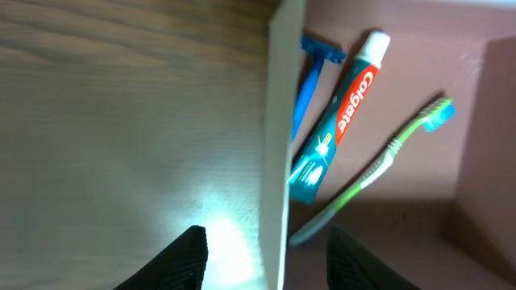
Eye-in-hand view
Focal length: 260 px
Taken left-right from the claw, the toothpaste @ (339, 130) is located 6.3 cm right.
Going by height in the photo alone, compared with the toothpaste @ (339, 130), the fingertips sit lower.
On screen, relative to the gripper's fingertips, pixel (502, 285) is lower.
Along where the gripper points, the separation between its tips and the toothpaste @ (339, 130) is 12.1 cm.
